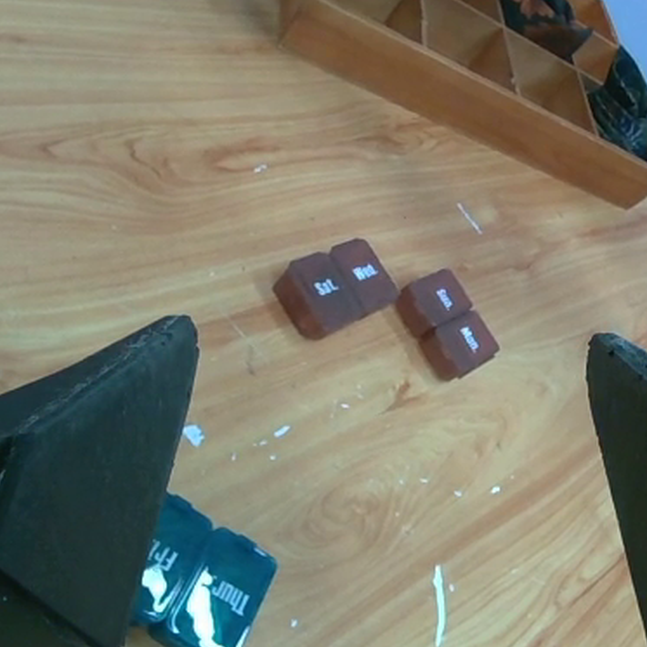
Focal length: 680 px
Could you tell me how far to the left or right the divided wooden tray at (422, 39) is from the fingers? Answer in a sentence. My estimate is 14 millimeters right.
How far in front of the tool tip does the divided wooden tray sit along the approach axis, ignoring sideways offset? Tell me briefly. 334 millimeters more.
